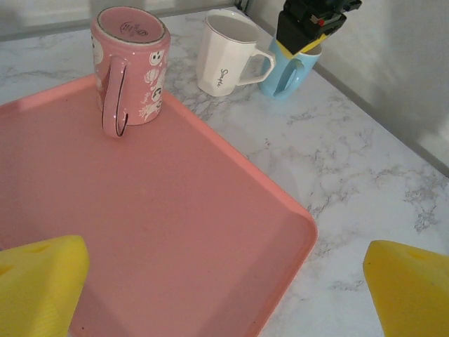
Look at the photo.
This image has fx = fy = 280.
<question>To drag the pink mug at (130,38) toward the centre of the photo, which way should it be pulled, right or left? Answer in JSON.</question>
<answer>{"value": "right"}</answer>
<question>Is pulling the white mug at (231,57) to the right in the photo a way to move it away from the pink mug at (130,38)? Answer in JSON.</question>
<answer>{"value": "yes"}</answer>
